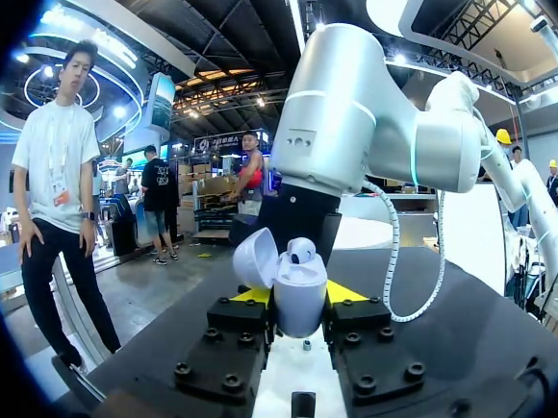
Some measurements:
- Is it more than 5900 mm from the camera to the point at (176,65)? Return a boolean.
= False
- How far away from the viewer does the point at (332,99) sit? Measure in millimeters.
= 147
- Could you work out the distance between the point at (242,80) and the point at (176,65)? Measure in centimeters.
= 250.5
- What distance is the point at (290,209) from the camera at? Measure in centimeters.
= 17.7
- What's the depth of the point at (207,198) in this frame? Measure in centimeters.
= 330.6
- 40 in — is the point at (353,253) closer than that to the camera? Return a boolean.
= True
